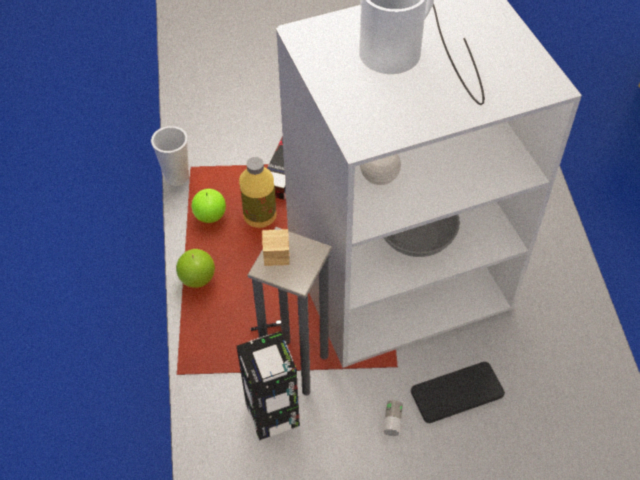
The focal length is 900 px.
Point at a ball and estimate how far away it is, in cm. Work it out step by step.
Location: (382, 170)
Endpoints: (365, 177), (400, 166)
Span in the image = √((400 − 365)² + (177 − 166)²) = 37 px
Real span ≈ 5.1 cm
Distance = focal length × real span / span in the image = 900 × 5.1 / 37 = 124.1 cm
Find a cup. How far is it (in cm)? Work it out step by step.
Location: (172, 154)
Endpoints: (169, 126), (171, 184)
Span in the image = √((171 − 169)² + (184 − 126)²) = 58 px
Real span ≈ 11.1 cm
Distance = focal length × real span / span in the image = 900 × 11.1 / 58 = 172.2 cm
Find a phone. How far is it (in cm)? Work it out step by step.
Location: (457, 392)
Endpoints: (417, 405), (497, 378)
Span in the image = √((497 − 417)² + (405 − 378)²) = 84 px
Real span ≈ 14.0 cm
Distance = focal length × real span / span in the image = 900 × 14.0 / 84 = 150.0 cm
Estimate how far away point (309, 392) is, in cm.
144.2
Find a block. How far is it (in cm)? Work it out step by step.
Location: (276, 247)
Endpoints: (275, 230), (276, 265)
Span in the image = √((276 − 275)² + (265 − 230)²) = 35 px
Real span ≈ 4.8 cm
Distance = focal length × real span / span in the image = 900 × 4.8 / 35 = 123.4 cm
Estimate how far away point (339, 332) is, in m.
1.415
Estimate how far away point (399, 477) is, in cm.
136.5
